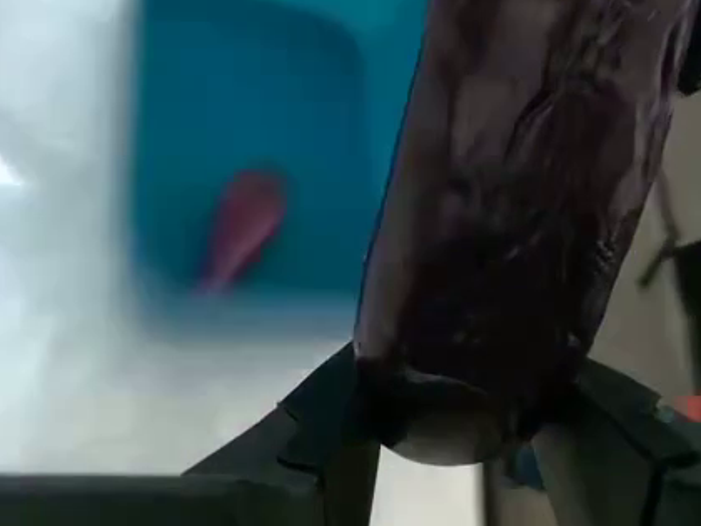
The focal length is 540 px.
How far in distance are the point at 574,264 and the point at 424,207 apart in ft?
0.069

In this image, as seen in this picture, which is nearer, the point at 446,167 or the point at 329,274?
the point at 446,167

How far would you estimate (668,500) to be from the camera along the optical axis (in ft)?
0.177

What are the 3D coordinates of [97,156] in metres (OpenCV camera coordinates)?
(-0.089, -0.038, 0.200)

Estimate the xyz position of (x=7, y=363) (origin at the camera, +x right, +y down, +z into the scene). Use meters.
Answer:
(-0.100, 0.029, 0.166)

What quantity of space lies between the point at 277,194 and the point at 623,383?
173mm

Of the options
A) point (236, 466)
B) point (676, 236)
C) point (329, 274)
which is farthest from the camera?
point (676, 236)

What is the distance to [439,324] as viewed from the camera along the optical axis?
0.073m

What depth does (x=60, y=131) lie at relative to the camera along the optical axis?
0.646ft

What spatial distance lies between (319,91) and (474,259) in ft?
0.680

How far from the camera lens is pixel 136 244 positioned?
0.640ft

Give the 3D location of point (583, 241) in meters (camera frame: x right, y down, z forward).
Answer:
(0.030, -0.003, 0.067)

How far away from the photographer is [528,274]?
0.069 meters

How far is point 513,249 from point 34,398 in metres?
0.156

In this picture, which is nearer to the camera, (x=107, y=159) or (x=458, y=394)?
(x=458, y=394)

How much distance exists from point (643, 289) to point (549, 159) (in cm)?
199.6

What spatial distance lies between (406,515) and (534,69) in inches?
7.44

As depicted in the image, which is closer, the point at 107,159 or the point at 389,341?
the point at 389,341

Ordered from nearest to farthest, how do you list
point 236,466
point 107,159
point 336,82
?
point 236,466 < point 107,159 < point 336,82

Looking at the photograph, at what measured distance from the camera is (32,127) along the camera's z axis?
0.193 metres

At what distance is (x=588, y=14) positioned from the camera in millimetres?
57

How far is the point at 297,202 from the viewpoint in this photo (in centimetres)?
23.1

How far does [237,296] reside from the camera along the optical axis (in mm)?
205
